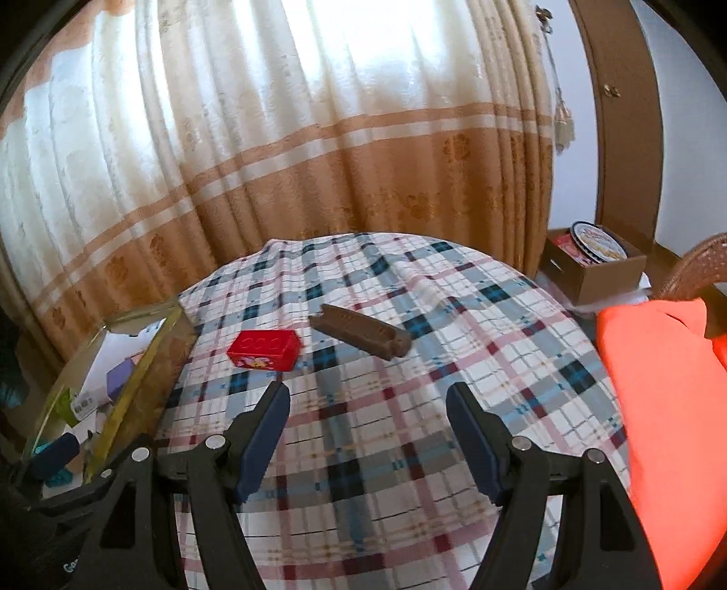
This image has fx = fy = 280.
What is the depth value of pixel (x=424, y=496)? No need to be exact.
12 cm.
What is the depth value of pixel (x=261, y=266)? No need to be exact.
39 cm.
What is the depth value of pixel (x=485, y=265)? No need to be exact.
27 cm.
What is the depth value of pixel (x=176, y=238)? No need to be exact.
54 cm.
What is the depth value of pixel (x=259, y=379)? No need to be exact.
22 cm.
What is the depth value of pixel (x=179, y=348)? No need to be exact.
26 cm.
